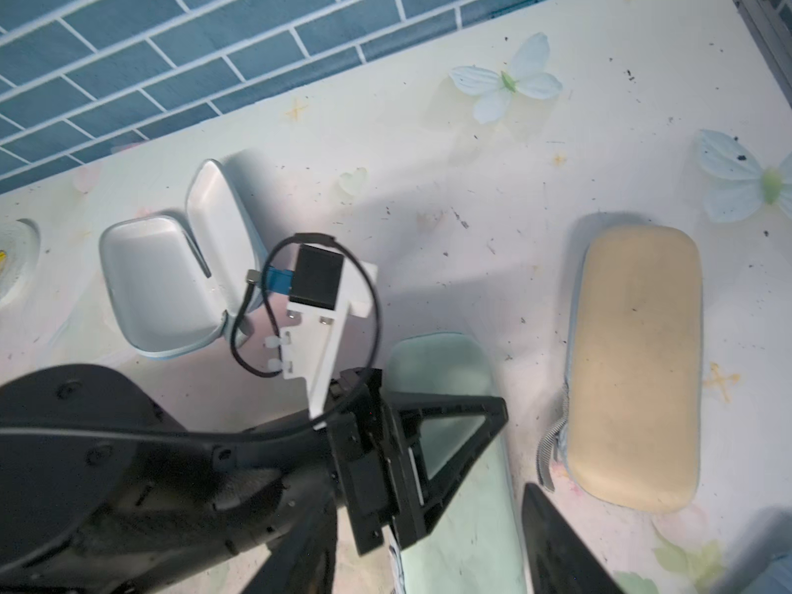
To grasp the closed beige sleeve, the jaws have to slide right.
Moving straight along its axis, the tool tip reaches the level of the closed beige sleeve after twelve centimetres.
